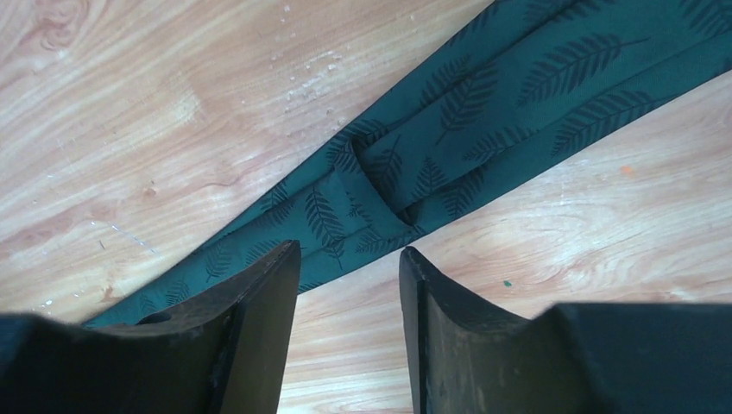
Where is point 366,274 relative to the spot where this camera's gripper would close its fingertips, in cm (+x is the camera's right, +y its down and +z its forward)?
(0.8, 2.1, 5.8)

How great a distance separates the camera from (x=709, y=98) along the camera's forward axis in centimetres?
13.5

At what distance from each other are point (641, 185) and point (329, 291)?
162 millimetres

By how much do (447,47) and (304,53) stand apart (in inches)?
2.54

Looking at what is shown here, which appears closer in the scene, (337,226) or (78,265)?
(337,226)

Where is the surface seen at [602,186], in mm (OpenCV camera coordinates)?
(102, -8, 156)

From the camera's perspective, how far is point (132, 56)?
0.639 ft

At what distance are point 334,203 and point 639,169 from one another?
132mm

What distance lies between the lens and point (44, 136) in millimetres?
235

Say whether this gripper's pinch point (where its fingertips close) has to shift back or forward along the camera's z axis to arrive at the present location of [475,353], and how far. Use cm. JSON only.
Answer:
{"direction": "back", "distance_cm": 10.0}

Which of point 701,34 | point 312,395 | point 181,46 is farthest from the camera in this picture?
point 312,395

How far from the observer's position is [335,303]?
0.726 feet

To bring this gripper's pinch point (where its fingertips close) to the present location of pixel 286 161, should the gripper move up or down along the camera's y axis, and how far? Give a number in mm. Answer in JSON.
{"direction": "up", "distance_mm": 41}

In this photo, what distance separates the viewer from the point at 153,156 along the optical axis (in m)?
0.22

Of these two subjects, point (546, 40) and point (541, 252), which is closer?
point (546, 40)

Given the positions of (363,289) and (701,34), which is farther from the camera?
(363,289)

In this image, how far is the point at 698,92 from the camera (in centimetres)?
13.5

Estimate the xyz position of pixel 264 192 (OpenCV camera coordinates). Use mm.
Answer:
(-54, -7, 205)

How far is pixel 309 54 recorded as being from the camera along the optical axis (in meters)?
0.17

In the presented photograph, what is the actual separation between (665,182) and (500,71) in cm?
8.2

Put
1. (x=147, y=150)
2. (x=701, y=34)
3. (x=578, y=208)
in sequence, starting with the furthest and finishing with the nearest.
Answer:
(x=147, y=150), (x=578, y=208), (x=701, y=34)

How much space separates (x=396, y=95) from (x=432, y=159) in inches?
1.26

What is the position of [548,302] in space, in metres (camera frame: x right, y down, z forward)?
(0.093, 0.049, 0.183)

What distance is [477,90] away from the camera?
15.0cm

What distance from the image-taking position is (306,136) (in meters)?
0.18

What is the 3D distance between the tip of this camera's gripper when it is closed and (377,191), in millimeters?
35

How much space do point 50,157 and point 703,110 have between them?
34.8cm
